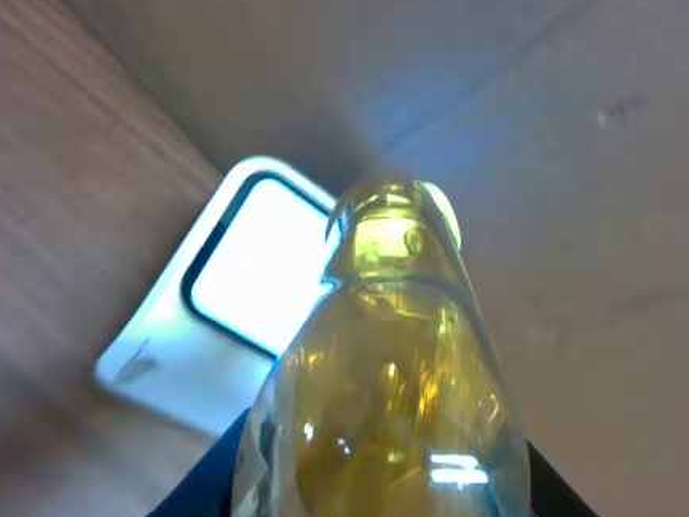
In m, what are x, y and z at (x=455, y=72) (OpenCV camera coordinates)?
(0.052, -0.087, 0.236)

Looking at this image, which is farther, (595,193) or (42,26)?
(42,26)

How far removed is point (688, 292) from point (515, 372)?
0.121 meters

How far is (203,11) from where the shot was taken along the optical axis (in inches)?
11.56

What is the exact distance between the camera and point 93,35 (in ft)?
1.109

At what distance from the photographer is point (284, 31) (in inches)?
10.71

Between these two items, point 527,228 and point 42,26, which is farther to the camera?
point 42,26

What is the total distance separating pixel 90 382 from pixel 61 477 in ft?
0.143

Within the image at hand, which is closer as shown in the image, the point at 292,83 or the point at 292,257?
the point at 292,257

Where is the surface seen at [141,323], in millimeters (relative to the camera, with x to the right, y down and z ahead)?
(-85, 27, 226)

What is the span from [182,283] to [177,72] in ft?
0.533

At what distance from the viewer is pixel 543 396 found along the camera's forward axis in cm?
32.5

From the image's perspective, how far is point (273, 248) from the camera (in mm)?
254

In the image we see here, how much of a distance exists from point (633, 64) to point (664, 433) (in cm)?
21.4

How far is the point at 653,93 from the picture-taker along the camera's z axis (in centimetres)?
19.6

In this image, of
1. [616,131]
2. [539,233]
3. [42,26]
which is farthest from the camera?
[42,26]

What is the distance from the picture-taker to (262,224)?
25.3cm

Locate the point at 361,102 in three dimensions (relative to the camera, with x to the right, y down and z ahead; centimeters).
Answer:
(0.9, -8.2, 27.2)

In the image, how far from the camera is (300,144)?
0.311 meters

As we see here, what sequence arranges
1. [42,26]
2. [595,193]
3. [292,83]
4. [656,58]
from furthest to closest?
[42,26], [292,83], [595,193], [656,58]

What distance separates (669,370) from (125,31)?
0.378m

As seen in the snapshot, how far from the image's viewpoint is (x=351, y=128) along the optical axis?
0.285m

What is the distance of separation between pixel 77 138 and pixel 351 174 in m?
0.158
